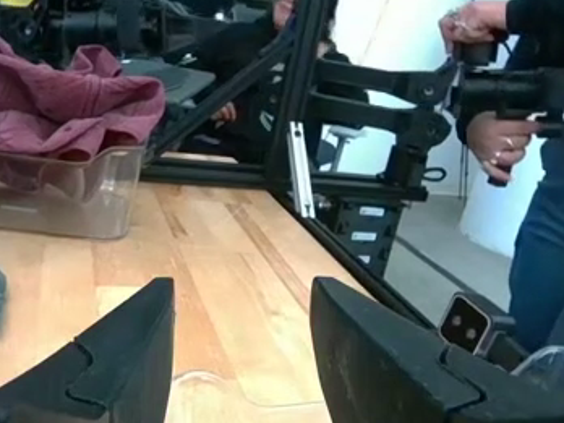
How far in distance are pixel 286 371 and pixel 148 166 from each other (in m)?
0.471

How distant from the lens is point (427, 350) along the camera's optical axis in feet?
0.250

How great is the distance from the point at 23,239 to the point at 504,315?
45.5 cm

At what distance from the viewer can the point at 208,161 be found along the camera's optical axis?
33.61 inches

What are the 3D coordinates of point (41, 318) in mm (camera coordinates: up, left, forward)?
(-86, 193, 397)

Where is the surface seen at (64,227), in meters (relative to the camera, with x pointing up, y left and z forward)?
(-0.017, 0.231, 0.529)

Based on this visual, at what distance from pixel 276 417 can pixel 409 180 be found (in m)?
0.662

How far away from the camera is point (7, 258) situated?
46.9 cm

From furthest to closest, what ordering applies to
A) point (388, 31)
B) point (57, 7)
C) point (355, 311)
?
point (388, 31) > point (57, 7) > point (355, 311)

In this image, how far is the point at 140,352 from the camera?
0.223 feet

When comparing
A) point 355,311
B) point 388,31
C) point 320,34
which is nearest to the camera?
point 355,311

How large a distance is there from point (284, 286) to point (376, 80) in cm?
47.2

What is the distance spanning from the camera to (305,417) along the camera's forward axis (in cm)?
37.1

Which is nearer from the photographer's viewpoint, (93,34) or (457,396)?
(457,396)

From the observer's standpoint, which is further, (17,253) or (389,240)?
(389,240)

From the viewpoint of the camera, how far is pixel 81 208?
0.519 metres

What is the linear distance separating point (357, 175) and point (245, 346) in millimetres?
575

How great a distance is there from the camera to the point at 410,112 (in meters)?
0.916

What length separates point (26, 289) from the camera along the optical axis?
42.8cm

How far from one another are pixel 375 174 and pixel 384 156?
36 mm

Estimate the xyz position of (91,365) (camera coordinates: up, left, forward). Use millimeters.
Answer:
(-19, 24, 63)

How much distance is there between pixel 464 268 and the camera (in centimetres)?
310.0

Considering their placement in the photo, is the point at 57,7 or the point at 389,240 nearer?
the point at 57,7
